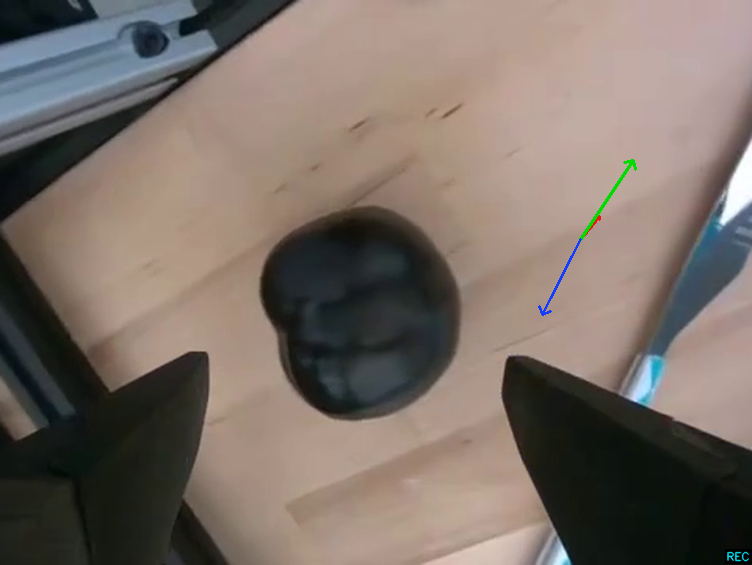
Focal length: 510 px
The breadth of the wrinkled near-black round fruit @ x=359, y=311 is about 47 millimetres.
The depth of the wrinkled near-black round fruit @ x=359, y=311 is 120 millimetres.
